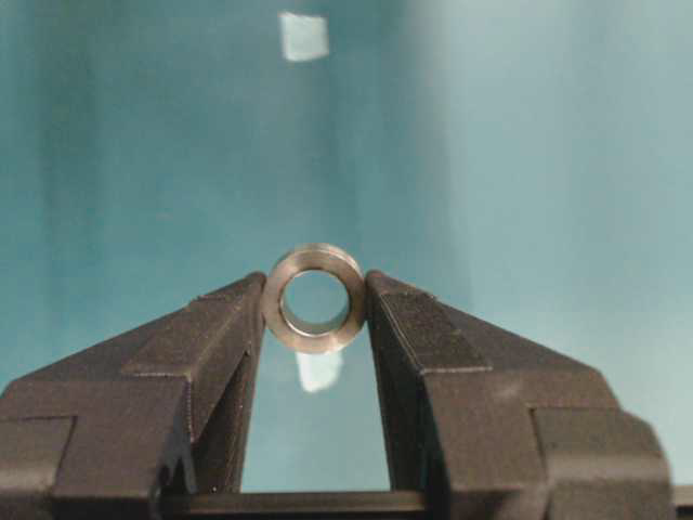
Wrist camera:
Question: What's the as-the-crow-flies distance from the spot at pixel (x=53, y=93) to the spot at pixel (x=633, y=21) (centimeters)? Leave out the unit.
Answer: 17.5

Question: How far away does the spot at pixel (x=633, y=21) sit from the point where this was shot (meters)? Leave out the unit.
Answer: 0.204

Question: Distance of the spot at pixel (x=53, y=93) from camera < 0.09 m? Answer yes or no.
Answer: No.

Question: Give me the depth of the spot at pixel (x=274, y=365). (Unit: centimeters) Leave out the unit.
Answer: 21.1

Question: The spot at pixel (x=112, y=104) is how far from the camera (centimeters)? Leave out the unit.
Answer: 20.6

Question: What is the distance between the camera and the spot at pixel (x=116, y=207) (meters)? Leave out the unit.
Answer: 0.207

